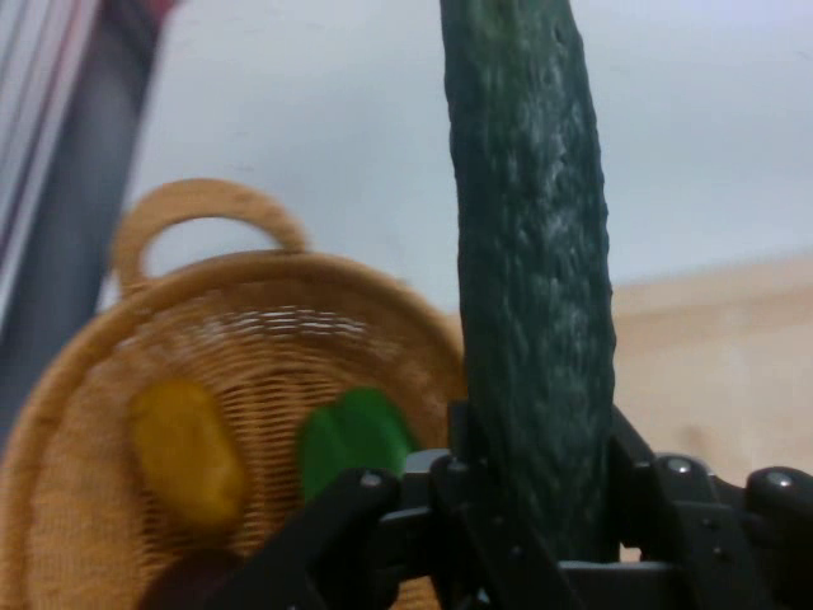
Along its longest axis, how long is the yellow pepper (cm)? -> It measures roughly 8.6 centimeters.
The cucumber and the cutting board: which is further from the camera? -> That's the cutting board.
